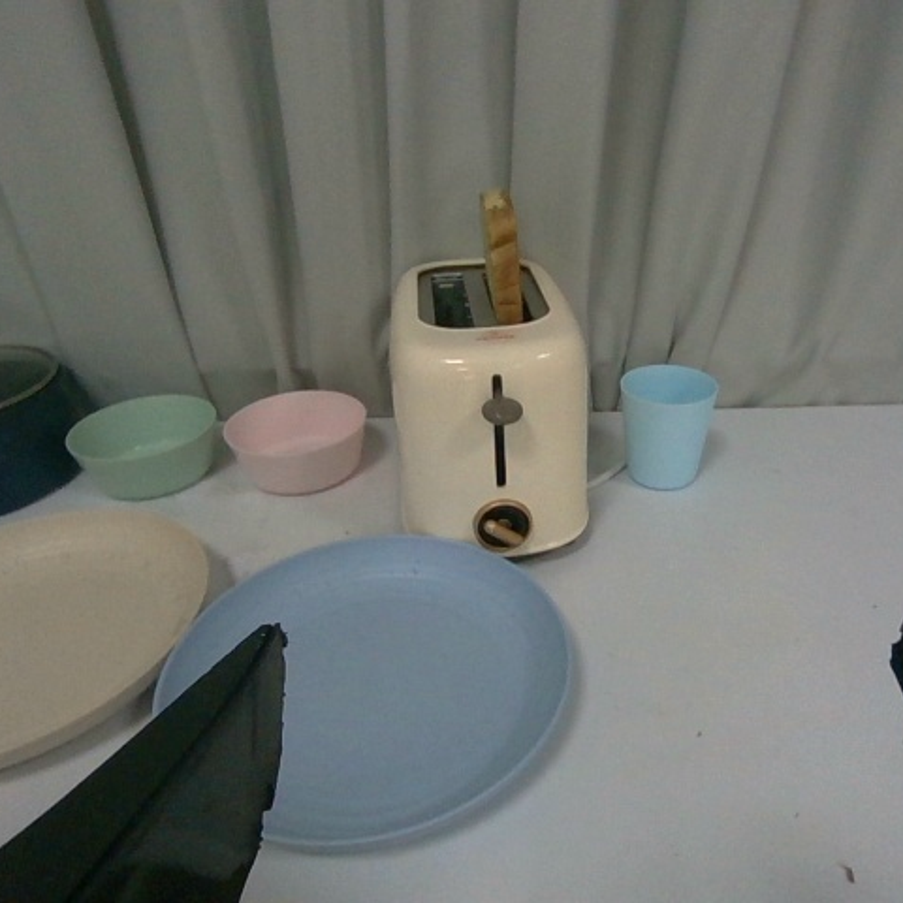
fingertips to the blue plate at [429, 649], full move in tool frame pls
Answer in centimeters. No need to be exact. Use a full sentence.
The hand-frame displacement from the fingertips to the blue plate at [429, 649] is 5 centimeters left, 26 centimeters down and 26 centimeters forward.
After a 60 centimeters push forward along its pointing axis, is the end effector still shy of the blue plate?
Nope
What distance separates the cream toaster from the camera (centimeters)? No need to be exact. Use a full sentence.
Measured from the camera, the cream toaster is 45 centimeters away.
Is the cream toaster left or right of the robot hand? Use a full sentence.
The cream toaster is positioned to the gripper's left.
